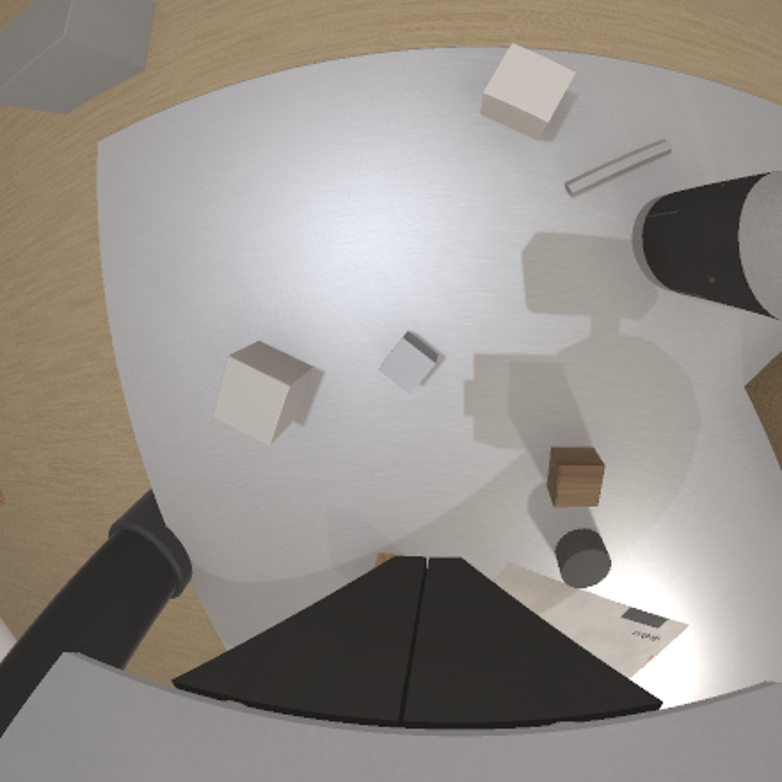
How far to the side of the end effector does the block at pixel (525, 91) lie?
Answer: 3.8 centimeters to the right.
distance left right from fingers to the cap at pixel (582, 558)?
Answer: 9.0 centimeters to the right, approximately.
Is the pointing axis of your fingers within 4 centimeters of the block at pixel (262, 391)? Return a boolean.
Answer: false
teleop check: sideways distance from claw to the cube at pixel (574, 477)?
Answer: It comes to 7.5 centimeters to the right.
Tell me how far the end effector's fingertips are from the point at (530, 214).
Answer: About 19.8 centimeters from the point at (530, 214).
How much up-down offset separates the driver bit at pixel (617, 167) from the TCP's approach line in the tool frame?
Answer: Around 12.7 centimeters up, I think.
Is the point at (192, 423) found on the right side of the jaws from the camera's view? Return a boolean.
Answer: false
